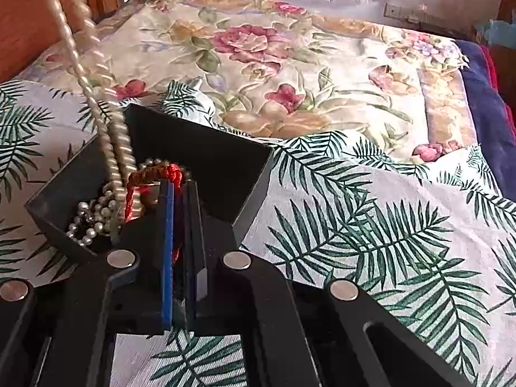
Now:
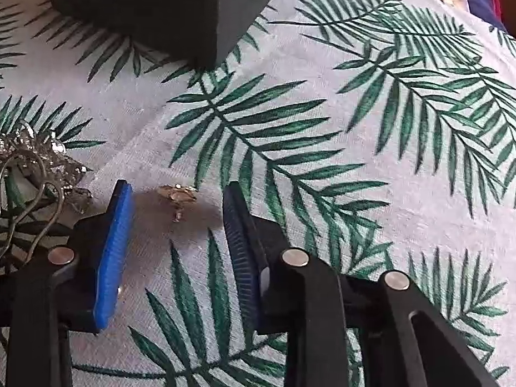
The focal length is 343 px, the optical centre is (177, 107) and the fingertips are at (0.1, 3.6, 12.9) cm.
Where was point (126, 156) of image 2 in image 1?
out of view
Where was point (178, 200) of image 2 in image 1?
out of view
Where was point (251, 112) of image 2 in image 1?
[215, 365]
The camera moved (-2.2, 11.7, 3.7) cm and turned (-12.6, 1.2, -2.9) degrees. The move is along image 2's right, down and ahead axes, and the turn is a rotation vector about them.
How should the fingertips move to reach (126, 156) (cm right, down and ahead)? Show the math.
Same point in image 1: out of view, so can't triangulate
Estimated depth ≈ 14.6 cm
Right of the camera = (x - centre x) × depth / focal length = (126 - 177) × 14.6 / 343 = -2.2 cm
Down from the camera = (y - centre y) × depth / focal length = (156 - 107) × 14.6 / 343 = 2.1 cm
Offset = (right, down, depth) - fingertips = (-2.2, 2.1, 14.6) - (0.1, 3.6, 12.9) = (-2.3, -1.5, 1.7) cm
Would closing now pinch that exact spot? no
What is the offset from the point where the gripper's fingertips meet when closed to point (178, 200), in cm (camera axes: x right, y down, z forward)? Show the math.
Same point in image 1: out of view, so can't triangulate
Estimated depth ≈ 13.1 cm
Right of the camera = (x - centre x) × depth / focal length = (178 - 177) × 13.1 / 343 = 0.0 cm
Down from the camera = (y - centre y) × depth / focal length = (200 - 107) × 13.1 / 343 = 3.6 cm
Offset = (right, down, depth) - fingertips = (0.0, 3.6, 13.1) - (0.1, 3.6, 12.9) = (-0.1, 0.0, 0.2) cm
Would closing now pinch that exact spot? yes
